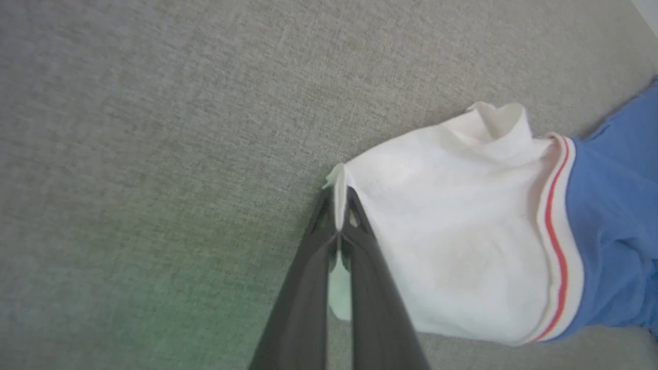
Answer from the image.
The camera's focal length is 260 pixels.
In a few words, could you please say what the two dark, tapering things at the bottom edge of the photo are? Gripper fingers
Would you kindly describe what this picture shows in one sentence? A dark two-fingered gripper is pinching the edge of a white and blue piece of cloth with a red stripe, against a grey textured surface.
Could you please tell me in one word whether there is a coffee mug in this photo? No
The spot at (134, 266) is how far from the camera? approximately 8.1 cm
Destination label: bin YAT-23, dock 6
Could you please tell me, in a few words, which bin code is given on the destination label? YAT-23
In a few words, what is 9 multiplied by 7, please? 63
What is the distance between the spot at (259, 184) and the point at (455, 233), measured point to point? approximately 9.2 cm
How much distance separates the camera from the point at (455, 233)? approximately 12.1 cm
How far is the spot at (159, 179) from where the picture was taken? approximately 8.1 cm
